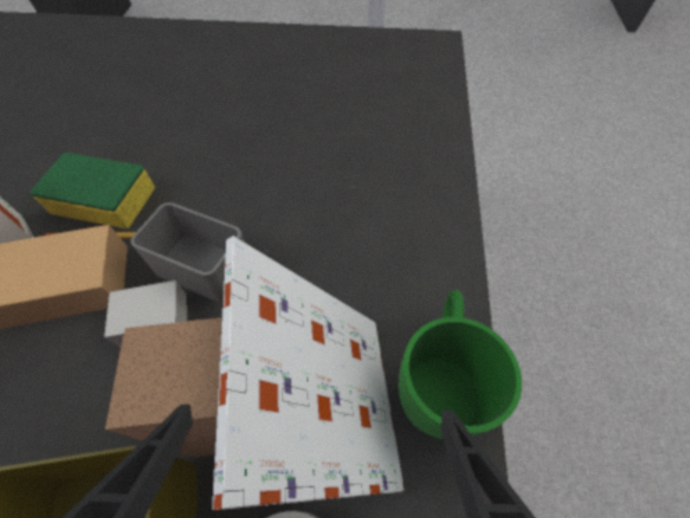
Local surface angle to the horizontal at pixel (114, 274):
90°
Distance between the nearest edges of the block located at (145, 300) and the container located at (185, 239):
0.6 centimetres
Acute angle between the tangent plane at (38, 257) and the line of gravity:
90°
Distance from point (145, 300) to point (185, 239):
10.0 centimetres
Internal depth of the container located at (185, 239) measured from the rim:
5.5 centimetres
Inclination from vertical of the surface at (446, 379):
90°
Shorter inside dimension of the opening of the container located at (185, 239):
5.7 centimetres
